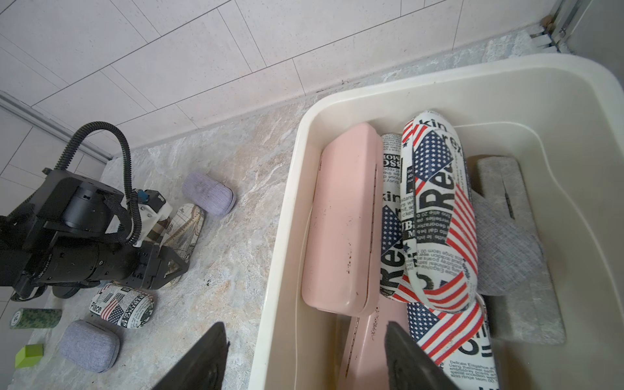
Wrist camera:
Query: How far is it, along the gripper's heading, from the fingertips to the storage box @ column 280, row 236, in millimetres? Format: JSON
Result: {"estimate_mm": 99}
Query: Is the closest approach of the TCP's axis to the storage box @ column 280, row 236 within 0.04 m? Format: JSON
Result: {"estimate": true}
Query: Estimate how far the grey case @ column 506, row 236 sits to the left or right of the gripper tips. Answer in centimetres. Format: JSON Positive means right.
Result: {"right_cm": 15.7}
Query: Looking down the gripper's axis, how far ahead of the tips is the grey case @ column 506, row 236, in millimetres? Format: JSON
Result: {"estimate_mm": 80}
